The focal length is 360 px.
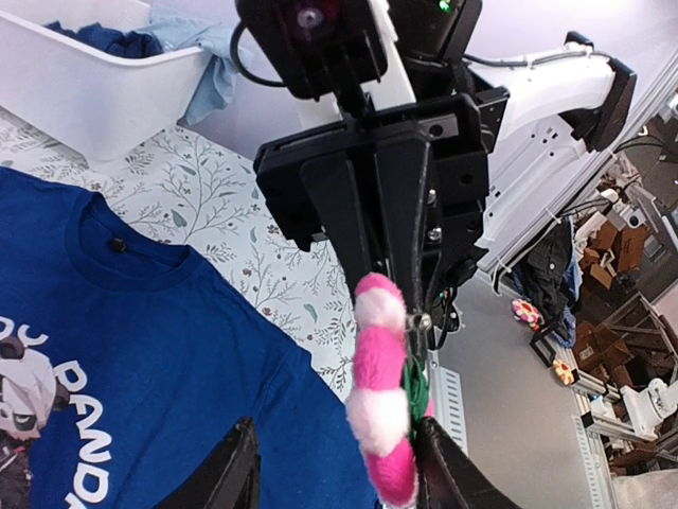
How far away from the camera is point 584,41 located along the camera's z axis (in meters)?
0.28

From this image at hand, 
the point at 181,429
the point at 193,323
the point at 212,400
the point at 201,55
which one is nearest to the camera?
the point at 181,429

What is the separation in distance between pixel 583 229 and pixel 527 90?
115.2 cm

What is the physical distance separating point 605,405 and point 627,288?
387.0 centimetres

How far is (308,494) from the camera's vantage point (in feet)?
0.87

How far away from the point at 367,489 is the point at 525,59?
0.42 m

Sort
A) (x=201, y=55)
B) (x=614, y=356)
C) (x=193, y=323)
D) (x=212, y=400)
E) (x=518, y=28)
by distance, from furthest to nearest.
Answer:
(x=614, y=356) → (x=518, y=28) → (x=201, y=55) → (x=193, y=323) → (x=212, y=400)

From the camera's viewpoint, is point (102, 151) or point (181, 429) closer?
point (181, 429)

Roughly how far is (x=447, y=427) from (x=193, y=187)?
0.47 metres

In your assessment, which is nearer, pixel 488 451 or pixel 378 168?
pixel 378 168

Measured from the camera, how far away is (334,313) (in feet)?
1.48

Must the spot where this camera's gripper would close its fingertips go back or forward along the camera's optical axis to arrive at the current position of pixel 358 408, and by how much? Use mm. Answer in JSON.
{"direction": "back", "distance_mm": 22}

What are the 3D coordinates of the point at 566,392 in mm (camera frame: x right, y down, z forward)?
(476, 298, 600)

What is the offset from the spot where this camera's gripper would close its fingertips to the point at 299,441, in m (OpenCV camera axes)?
(-0.034, 0.126, 0.208)

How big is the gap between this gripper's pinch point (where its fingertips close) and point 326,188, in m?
0.08

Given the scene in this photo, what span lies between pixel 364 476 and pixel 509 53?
0.65 metres

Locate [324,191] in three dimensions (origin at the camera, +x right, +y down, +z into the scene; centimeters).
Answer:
(-0.4, -2.0, 12.6)

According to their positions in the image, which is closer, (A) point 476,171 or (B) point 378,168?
(B) point 378,168

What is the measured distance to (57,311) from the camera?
0.846ft

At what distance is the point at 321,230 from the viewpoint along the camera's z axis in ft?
0.60

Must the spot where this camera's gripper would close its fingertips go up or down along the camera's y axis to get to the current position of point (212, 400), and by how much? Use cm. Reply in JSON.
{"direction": "down", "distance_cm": 8.2}

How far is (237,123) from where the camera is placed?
604 millimetres

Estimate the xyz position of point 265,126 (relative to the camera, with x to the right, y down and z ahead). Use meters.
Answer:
(-0.124, -0.214, 0.605)

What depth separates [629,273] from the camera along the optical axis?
342.0cm

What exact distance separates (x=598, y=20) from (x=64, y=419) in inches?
35.41

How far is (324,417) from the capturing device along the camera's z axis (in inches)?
13.11

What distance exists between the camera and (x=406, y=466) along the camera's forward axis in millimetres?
71
